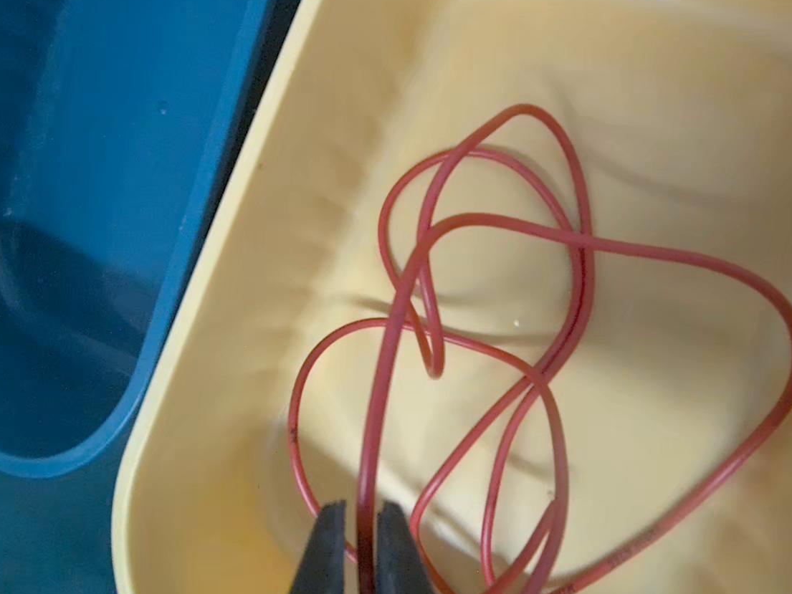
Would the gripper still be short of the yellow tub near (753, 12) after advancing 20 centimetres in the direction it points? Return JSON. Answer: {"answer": false}
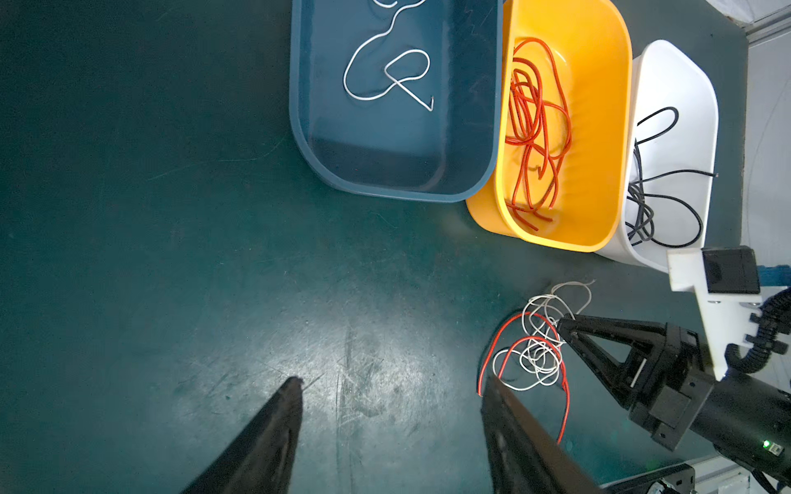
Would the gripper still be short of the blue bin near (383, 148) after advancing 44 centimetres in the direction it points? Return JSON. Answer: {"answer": false}
